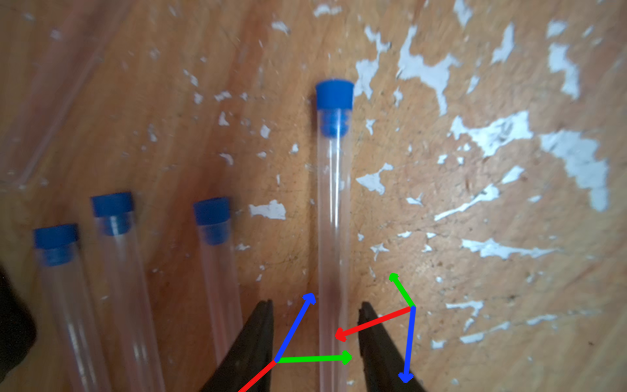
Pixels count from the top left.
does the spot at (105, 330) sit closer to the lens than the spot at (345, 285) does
No
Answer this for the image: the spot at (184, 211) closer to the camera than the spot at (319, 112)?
No
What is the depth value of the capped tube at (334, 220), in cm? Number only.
10.9
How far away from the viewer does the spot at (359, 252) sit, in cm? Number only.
10.9
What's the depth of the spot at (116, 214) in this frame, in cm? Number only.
11.5
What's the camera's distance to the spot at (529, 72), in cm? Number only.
9.1
